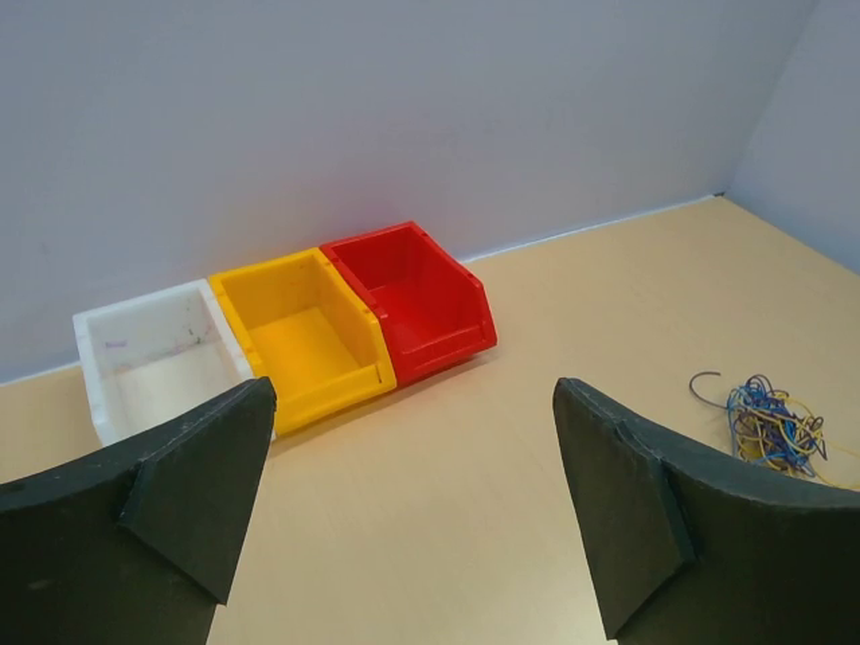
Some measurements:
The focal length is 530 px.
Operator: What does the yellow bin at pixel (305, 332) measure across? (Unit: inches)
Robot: 4.7 in
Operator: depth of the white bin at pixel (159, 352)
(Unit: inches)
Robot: 21.5 in
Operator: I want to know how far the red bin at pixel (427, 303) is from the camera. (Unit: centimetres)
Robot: 62.8 cm
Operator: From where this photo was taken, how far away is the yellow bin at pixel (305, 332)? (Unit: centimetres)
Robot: 58.9 cm
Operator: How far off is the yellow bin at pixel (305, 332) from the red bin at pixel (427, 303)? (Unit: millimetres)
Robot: 146 mm
